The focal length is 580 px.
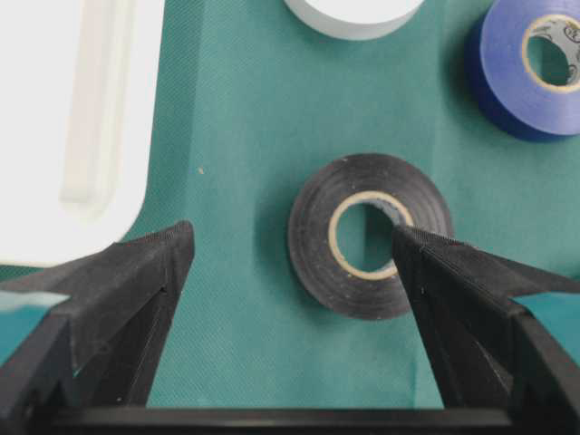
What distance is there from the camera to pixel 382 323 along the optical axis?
254mm

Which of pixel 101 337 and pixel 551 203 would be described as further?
pixel 551 203

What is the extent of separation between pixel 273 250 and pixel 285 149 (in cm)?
4.5

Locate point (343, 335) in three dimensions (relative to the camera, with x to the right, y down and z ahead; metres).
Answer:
(0.028, 0.053, 0.251)

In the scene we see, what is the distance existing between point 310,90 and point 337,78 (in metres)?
0.014

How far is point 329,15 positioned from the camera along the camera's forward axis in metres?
0.251

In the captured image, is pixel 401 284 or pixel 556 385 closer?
pixel 556 385

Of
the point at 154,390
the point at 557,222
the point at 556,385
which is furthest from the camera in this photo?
the point at 557,222

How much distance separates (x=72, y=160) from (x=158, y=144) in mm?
37

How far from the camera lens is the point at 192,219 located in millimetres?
249

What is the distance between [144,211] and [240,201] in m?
0.041

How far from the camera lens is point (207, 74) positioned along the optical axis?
25.8 cm

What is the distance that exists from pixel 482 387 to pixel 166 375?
151 mm

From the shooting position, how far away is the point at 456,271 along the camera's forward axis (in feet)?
0.379

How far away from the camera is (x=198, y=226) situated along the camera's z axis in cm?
25.0

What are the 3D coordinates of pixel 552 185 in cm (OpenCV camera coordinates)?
(12.9, -1.3, 27.1)

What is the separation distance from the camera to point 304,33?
0.266 m

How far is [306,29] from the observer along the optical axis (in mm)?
266

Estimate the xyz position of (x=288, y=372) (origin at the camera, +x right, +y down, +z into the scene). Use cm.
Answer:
(0.4, 6.8, 24.7)

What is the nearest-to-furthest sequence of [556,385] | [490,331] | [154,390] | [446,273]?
[556,385]
[490,331]
[446,273]
[154,390]

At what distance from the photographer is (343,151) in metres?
0.261

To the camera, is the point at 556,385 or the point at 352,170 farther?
the point at 352,170

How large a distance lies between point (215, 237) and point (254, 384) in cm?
6.5
